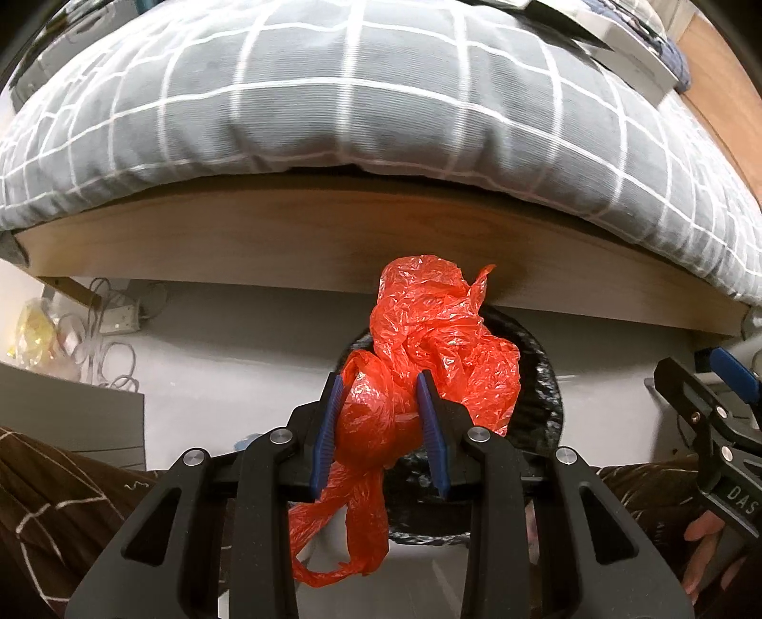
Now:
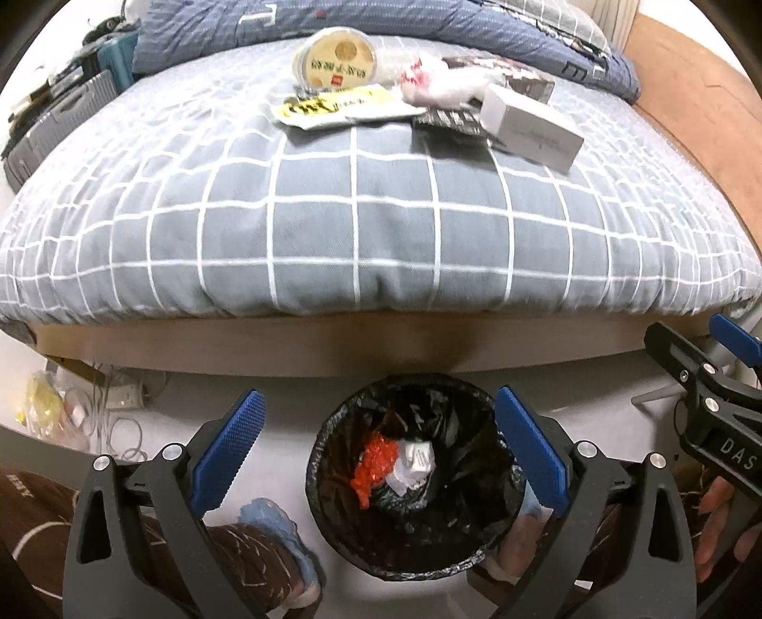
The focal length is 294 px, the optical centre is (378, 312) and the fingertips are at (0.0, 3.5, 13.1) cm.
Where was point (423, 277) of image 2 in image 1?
[538, 146]
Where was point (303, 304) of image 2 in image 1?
[381, 148]
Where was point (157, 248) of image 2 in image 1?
[178, 83]
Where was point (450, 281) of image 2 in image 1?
[566, 161]
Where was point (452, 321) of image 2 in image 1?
[529, 230]
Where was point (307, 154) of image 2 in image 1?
[397, 1]
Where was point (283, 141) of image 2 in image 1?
out of view
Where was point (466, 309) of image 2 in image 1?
[568, 207]
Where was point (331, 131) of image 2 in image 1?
out of view
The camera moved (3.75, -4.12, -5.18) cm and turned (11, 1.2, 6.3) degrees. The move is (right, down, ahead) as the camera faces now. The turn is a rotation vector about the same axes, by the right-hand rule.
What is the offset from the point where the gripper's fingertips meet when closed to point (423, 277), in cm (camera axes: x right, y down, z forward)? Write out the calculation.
Match in image 1: (538, 146)
Lens distortion: too large to triangulate
Estimated depth ~ 17.0 cm
Right of the camera = (x - centre x) * depth / focal length = (423 - 378) * 17.0 / 294 = 2.6 cm
Down from the camera = (y - centre y) * depth / focal length = (277 - 312) * 17.0 / 294 = -2.0 cm
Offset = (right, down, depth) - fingertips = (2.6, -2.0, 17.0) - (0.0, 3.5, 13.1) = (2.6, -5.5, 3.9) cm
Between the fingers? no
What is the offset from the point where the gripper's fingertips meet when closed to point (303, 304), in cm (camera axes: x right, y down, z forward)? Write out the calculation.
Match in image 1: (381, 148)
Lens distortion: too large to triangulate
Estimated depth ~ 17.2 cm
Right of the camera = (x - centre x) * depth / focal length = (303 - 378) * 17.2 / 294 = -4.4 cm
Down from the camera = (y - centre y) * depth / focal length = (304 - 312) * 17.2 / 294 = -0.5 cm
Offset = (right, down, depth) - fingertips = (-4.4, -0.5, 17.2) - (0.0, 3.5, 13.1) = (-4.4, -4.0, 4.1) cm
Between the fingers? no
